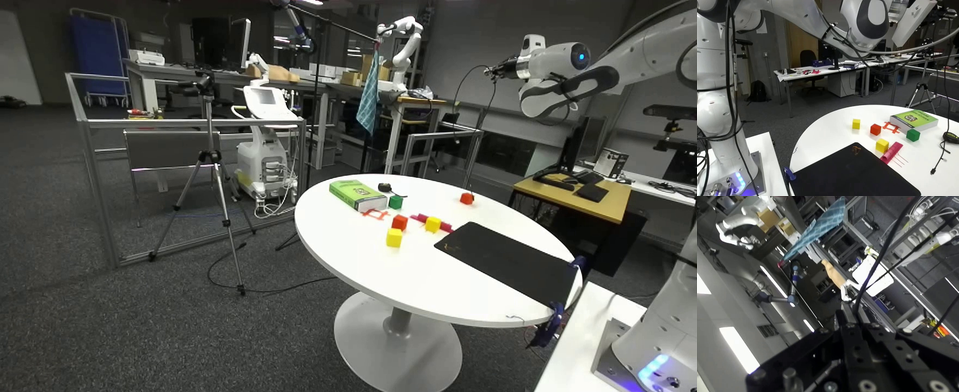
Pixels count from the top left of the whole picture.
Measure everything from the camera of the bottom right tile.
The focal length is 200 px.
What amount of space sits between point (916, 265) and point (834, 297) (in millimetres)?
2598

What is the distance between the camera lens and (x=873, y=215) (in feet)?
15.75

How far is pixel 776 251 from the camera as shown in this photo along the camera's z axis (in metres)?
6.28

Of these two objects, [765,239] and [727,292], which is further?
[765,239]

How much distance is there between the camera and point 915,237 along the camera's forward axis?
2.72 metres

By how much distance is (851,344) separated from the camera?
4.01 inches

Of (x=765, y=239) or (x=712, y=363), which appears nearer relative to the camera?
(x=712, y=363)

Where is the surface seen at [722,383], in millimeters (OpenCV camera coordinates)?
(-1256, 1065, 2307)

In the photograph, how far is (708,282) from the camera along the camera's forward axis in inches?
138.08

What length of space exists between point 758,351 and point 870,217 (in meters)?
4.05

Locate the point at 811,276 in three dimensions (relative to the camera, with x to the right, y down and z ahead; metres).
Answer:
(-0.520, -0.549, 6.170)

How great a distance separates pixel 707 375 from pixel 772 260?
15.086 ft

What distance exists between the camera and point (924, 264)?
12.912 ft

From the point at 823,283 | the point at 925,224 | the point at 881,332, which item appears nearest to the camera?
the point at 881,332

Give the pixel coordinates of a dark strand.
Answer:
(951,306)

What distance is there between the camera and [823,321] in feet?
20.21

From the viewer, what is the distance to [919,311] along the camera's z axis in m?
3.85

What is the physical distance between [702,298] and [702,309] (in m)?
0.28

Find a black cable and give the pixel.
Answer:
(871, 270)
